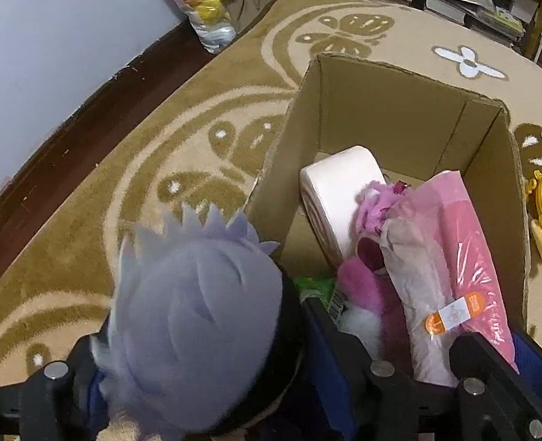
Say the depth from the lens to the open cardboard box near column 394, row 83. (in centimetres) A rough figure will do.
That's 21 cm.
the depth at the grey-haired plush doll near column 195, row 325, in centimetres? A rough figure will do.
Approximately 8 cm.
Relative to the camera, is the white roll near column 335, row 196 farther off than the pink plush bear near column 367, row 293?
yes
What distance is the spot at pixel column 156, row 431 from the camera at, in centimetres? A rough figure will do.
About 8 cm.
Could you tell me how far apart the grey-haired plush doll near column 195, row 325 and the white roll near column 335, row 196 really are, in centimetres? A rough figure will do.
Approximately 15 cm.
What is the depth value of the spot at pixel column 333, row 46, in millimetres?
409 mm.
